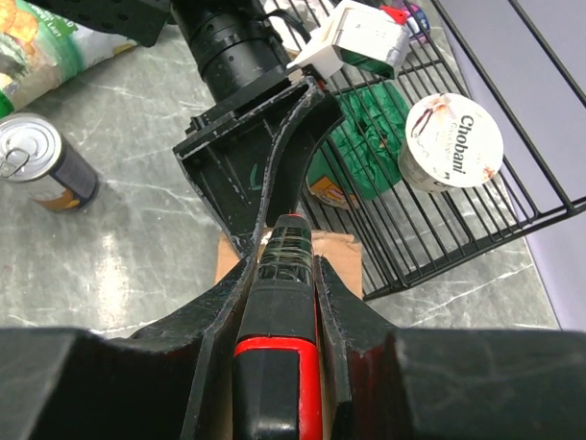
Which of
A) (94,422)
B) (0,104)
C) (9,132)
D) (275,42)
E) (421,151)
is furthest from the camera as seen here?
(0,104)

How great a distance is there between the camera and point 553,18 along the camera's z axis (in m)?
0.455

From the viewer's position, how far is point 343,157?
0.396 meters

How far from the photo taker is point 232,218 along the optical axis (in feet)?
0.833

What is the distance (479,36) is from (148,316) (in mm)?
629

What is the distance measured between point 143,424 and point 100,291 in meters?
0.449

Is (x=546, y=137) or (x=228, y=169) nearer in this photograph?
(x=228, y=169)

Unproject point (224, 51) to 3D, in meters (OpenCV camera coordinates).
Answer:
(-0.047, -0.114, 0.255)

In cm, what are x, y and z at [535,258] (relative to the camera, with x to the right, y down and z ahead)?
(35.1, 5.6, 53.8)

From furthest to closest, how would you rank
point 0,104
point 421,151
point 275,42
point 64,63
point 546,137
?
point 546,137
point 64,63
point 0,104
point 421,151
point 275,42

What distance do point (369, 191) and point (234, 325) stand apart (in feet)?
1.084

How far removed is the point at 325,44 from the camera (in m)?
0.230

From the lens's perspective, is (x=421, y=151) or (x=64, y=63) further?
(x=64, y=63)

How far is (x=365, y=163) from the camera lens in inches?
15.82

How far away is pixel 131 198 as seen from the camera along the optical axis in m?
0.482

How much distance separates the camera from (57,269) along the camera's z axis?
0.446 meters

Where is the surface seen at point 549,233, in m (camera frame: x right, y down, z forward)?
(0.363, 0.020, 0.524)

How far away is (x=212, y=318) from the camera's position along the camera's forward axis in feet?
0.283

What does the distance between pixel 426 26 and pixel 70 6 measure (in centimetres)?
50.9

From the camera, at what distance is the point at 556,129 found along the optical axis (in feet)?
1.597

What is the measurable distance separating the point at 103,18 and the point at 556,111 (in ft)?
1.720

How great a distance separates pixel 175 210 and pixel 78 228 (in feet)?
0.382

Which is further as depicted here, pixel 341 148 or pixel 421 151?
pixel 341 148
